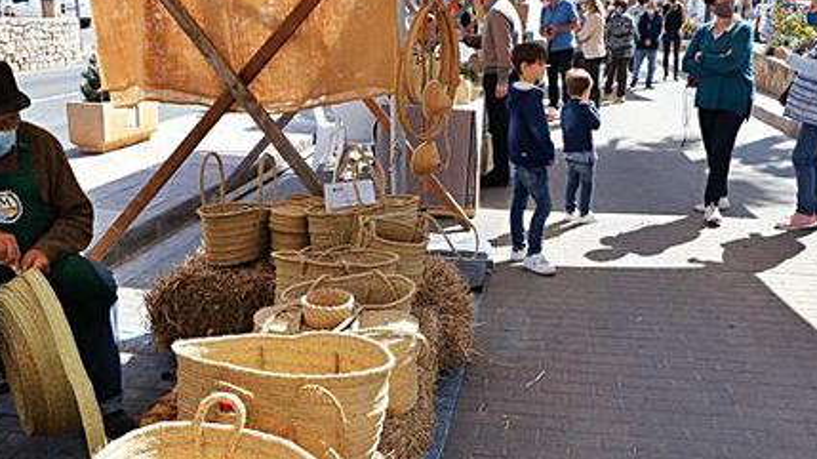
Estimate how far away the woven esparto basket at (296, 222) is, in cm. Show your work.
Endpoints: (294, 197), (294, 250)
Real size: about 27.9 cm
Size in pixels = 250 - 197 = 53 px
Focal length: about 860 px
Depth = focal length * real size / size in pixels = 860 * 27.9 / 53 = 452.7 cm
